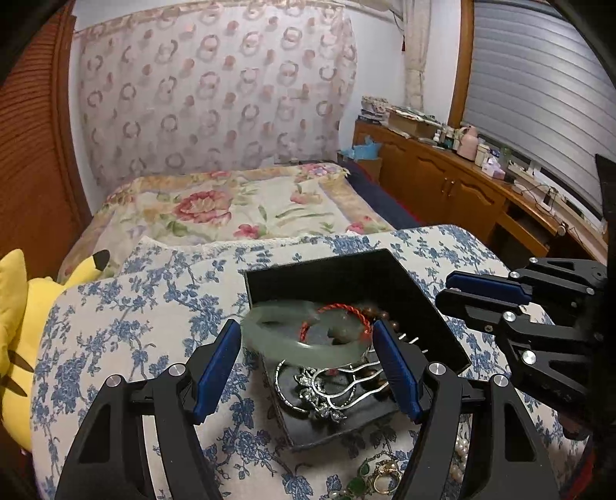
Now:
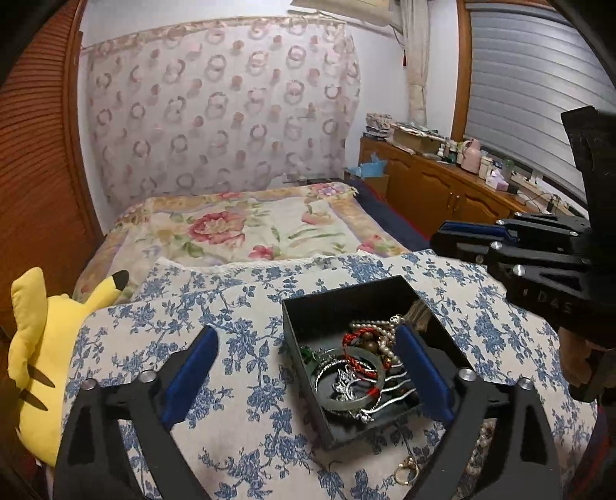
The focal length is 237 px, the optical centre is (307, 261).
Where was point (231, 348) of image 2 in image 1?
[193, 327]
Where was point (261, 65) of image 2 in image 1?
[255, 45]
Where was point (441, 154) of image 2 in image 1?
[437, 139]
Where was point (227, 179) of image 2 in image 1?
[217, 159]
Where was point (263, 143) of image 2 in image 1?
[255, 123]
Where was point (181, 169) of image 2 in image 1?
[171, 149]
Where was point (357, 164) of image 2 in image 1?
[350, 146]
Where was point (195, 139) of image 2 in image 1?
[185, 118]
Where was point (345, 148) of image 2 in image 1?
[339, 130]
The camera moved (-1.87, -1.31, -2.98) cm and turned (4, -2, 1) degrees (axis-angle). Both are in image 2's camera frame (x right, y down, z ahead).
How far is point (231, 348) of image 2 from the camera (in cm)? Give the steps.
Match in image 1: (193, 327)
Lens distortion: too large to triangulate
Depth by eye ≈ 22.2 cm
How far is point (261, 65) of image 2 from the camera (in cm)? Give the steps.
Match in image 1: (255, 45)
Lens distortion: too large to triangulate
Depth by eye ≈ 133.9 cm
